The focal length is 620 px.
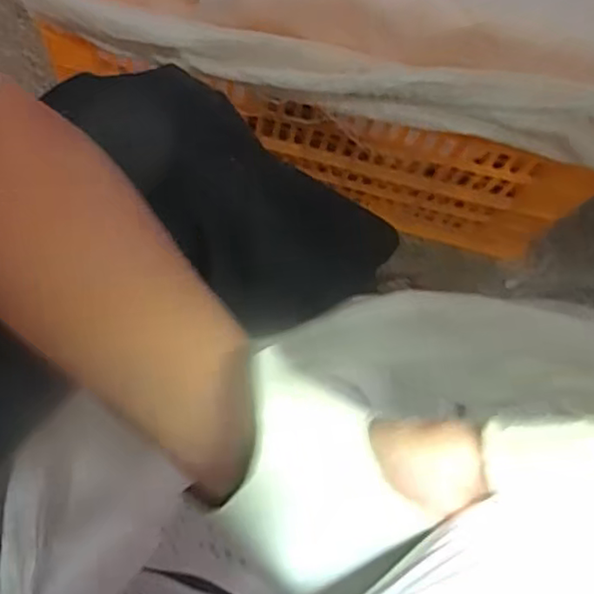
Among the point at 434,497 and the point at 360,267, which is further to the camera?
the point at 360,267

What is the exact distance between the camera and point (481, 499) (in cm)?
23.0

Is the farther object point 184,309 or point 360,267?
point 360,267

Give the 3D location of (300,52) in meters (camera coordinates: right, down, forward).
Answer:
(0.002, -0.216, 0.530)

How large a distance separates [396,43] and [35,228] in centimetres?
38.9

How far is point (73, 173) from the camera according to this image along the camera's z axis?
268mm

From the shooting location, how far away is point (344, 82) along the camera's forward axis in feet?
1.748

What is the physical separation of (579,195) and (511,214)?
95 mm

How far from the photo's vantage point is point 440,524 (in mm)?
233

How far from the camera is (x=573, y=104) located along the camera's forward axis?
1.754ft

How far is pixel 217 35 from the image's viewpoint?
519 millimetres

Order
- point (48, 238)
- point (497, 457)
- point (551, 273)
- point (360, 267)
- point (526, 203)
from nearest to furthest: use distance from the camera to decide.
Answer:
point (497, 457), point (48, 238), point (360, 267), point (526, 203), point (551, 273)

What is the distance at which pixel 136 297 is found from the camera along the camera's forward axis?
0.862 feet

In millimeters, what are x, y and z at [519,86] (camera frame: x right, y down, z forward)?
(183, -178, 529)

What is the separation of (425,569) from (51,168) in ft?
0.707

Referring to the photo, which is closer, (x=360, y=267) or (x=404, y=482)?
(x=404, y=482)

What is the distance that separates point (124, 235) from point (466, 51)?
384 millimetres

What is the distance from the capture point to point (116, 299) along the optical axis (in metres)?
0.258

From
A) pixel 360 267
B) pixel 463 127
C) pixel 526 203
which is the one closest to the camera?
pixel 463 127

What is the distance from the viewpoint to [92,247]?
25.9cm

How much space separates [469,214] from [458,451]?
2.205 feet

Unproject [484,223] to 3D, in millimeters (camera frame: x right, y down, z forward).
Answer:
(246, -103, 866)

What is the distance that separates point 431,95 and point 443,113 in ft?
0.094
